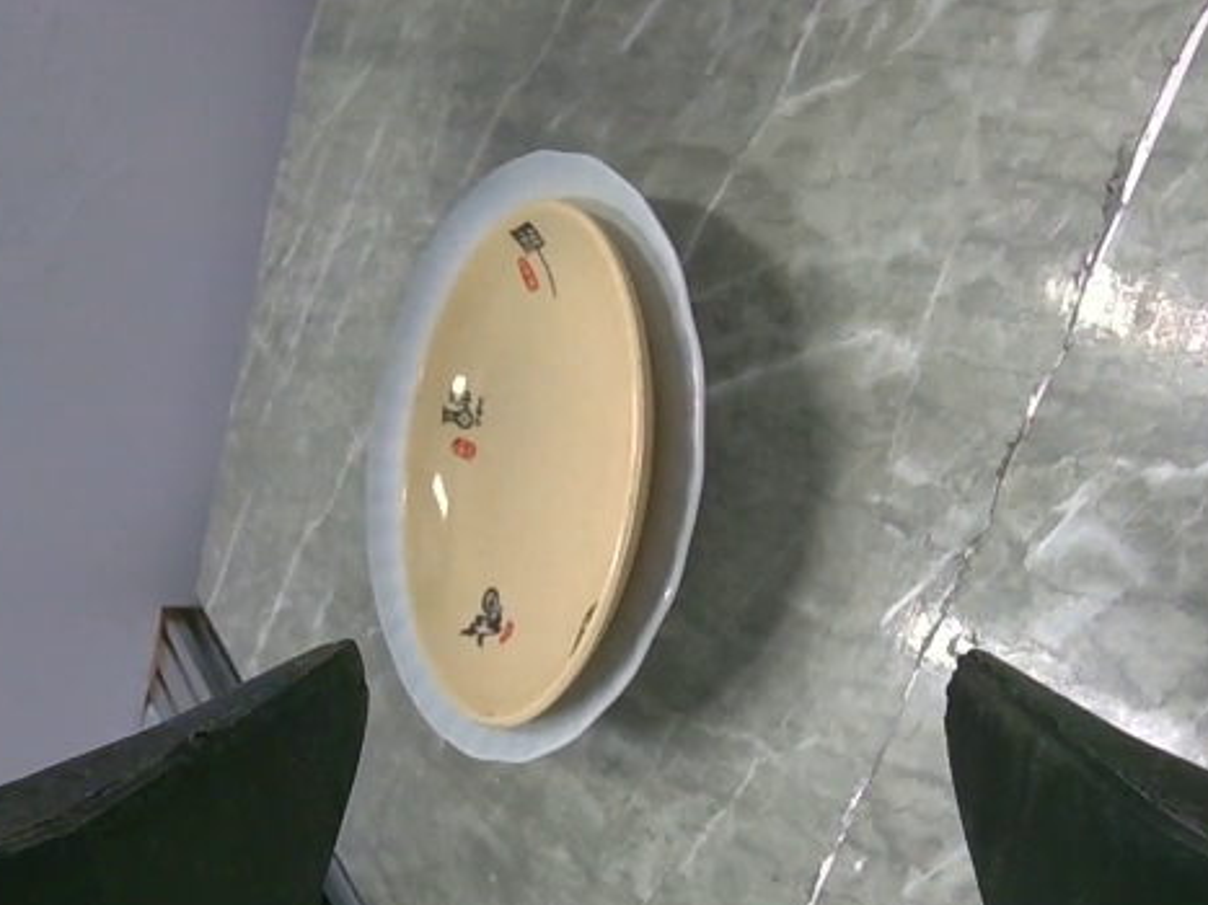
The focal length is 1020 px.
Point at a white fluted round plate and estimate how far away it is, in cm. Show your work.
Location: (575, 177)
Edges: (526, 759), (545, 154)
Size in the image = sqrt((545 - 526)**2 + (759 - 154)**2) = 605 px
True size ~ 17.5 cm
Depth = focal length * true size / size in the image = 1020 * 17.5 / 605 = 29.5 cm
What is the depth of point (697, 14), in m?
0.307
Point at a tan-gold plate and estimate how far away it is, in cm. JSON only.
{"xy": [528, 440], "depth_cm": 32.0}
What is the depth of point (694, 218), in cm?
30.4
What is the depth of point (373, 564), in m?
0.371
